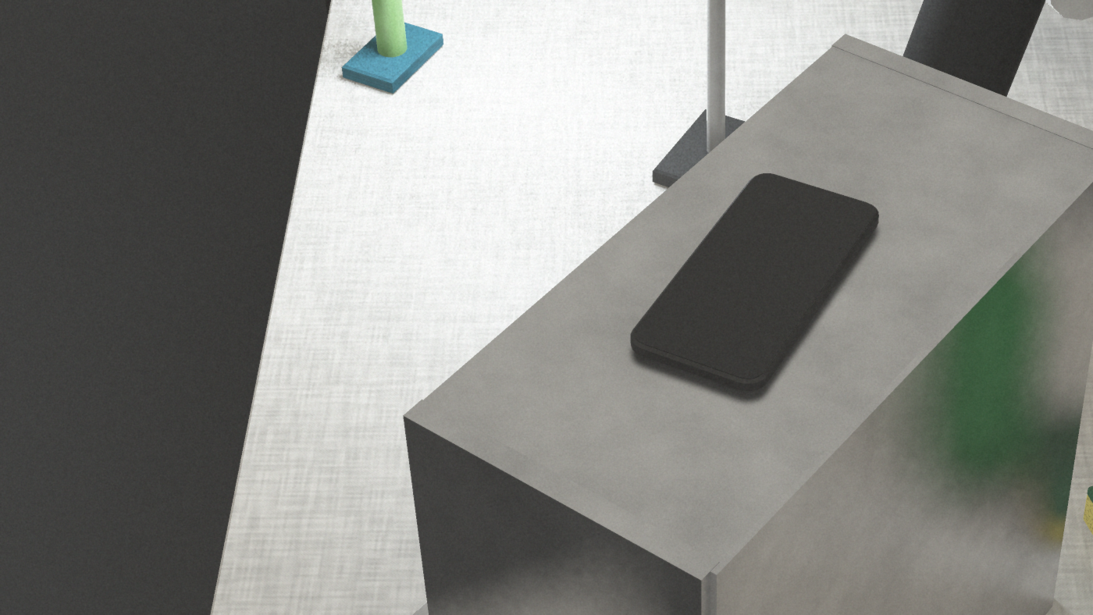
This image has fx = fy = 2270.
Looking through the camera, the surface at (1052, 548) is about 1.44 m away.
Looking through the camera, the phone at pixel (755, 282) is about 1.17 m away.
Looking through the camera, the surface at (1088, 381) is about 1.66 m away.
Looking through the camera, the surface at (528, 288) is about 1.76 m away.
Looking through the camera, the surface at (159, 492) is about 2.52 m away.
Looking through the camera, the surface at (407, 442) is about 1.13 m away.
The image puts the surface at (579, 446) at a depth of 1.10 m.
